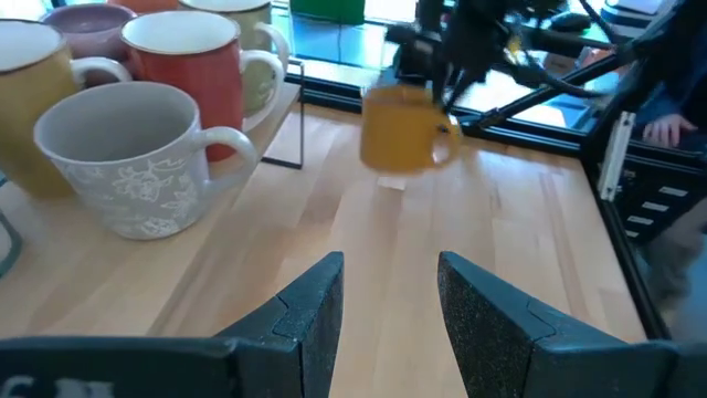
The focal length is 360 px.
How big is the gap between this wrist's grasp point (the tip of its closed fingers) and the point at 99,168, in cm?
20.6

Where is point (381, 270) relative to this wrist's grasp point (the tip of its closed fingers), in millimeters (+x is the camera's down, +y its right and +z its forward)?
(70, 24, 368)

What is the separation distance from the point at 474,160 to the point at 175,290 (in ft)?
1.820

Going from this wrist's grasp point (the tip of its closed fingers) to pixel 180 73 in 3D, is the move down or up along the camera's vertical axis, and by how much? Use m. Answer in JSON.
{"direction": "up", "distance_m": 0.121}

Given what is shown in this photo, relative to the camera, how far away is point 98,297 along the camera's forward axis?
0.256 m

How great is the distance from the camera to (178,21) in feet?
1.019

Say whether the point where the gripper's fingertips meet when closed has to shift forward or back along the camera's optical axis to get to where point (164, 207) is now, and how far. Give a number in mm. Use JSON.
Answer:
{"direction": "forward", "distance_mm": 159}

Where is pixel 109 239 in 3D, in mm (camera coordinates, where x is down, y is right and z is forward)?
(30, -203, 292)

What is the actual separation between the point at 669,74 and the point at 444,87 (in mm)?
415

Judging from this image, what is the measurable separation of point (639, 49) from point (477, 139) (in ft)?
0.922

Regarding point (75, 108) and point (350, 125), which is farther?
point (350, 125)

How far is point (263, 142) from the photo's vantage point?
399mm

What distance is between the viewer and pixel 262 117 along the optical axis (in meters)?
0.371

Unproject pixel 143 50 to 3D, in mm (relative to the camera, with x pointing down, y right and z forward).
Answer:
(-118, -164, 273)

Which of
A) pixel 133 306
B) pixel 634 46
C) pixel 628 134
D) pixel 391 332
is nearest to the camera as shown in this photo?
pixel 133 306

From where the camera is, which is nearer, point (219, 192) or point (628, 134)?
point (219, 192)

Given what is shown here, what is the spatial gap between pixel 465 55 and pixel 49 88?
0.366m

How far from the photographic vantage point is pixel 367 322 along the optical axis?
426 mm

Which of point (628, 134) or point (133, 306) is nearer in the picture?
point (133, 306)

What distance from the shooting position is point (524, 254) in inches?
20.61

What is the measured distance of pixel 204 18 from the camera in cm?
32.0

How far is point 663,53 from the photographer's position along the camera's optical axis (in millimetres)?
544

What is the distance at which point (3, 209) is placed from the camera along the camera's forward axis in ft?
0.995

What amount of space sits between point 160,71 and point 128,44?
0.107ft

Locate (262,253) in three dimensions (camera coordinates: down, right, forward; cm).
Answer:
(6.7, -12.5, 47.6)

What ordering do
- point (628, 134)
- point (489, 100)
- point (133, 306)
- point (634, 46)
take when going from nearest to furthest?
point (133, 306), point (634, 46), point (628, 134), point (489, 100)

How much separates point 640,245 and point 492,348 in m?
0.963
